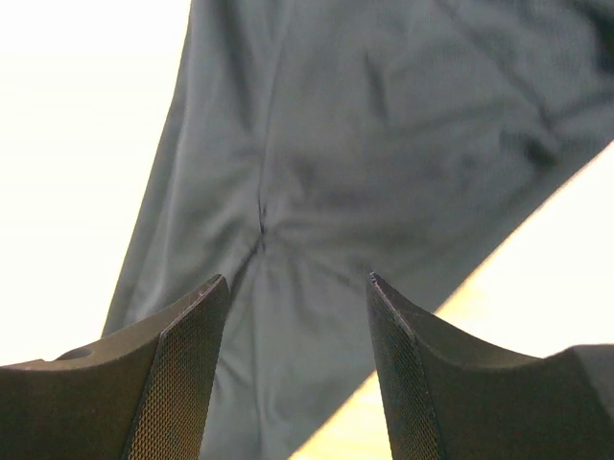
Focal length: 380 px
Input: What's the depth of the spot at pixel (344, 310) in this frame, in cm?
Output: about 24.2 cm
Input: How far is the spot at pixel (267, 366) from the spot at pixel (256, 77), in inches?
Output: about 8.0 in
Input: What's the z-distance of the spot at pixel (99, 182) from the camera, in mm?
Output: about 297 mm
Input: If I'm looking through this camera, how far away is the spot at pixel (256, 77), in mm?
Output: about 217 mm
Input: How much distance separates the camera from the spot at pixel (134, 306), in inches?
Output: about 12.9 in
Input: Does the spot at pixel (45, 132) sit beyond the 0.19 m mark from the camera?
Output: yes
